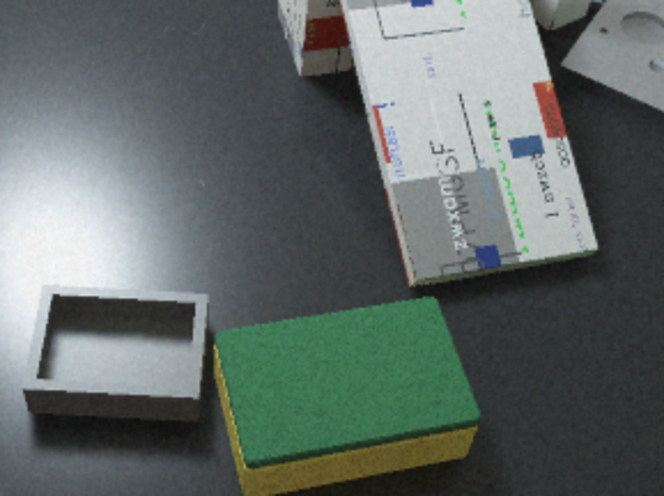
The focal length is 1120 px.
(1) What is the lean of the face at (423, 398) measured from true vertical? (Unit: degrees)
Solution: 90
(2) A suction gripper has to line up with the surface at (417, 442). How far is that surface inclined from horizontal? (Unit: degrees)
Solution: 88
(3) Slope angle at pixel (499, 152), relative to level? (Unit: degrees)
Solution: 21
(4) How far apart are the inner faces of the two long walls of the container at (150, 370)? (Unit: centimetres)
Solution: 4.2
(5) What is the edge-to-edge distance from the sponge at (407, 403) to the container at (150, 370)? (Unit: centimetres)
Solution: 0.5
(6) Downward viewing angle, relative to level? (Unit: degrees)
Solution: 51
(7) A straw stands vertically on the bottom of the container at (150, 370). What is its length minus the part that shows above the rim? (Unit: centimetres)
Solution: 1.4
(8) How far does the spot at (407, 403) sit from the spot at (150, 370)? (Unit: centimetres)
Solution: 11.2
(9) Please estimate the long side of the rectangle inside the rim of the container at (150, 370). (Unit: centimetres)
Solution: 6.1
